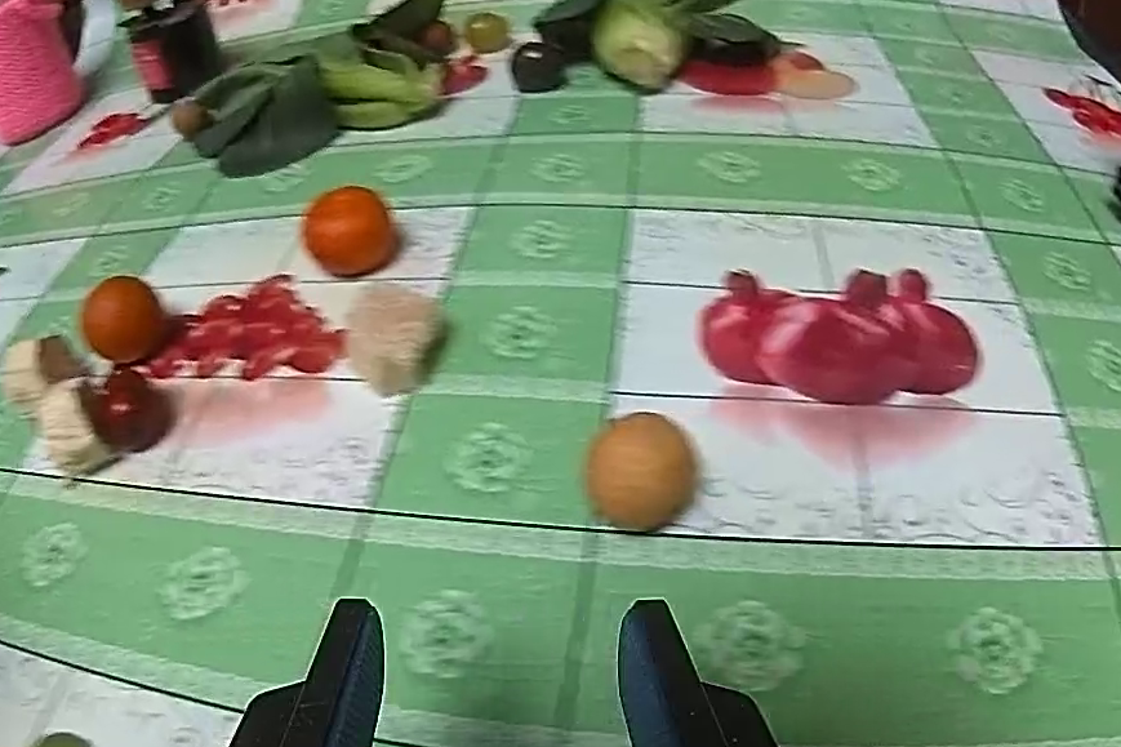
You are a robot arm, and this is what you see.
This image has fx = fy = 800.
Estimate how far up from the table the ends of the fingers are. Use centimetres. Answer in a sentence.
The tool tip's height over the table is 3.9 centimetres.

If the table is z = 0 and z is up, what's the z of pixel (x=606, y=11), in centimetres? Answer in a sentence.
Measured up from the table, pixel (x=606, y=11) is at 3.4 centimetres.

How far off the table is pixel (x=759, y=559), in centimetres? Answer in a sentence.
Relative to the table, the height of pixel (x=759, y=559) is 0.0 centimetres.

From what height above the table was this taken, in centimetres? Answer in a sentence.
The camera is 15.7 centimetres above the table.

